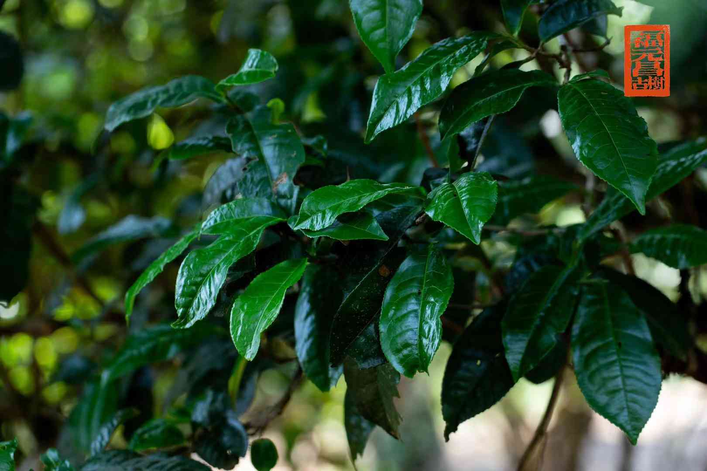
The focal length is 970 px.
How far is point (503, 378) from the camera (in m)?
0.707
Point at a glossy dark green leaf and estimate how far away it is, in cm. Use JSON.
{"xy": [616, 358], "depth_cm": 66.9}
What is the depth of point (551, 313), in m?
0.690
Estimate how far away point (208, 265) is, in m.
0.608
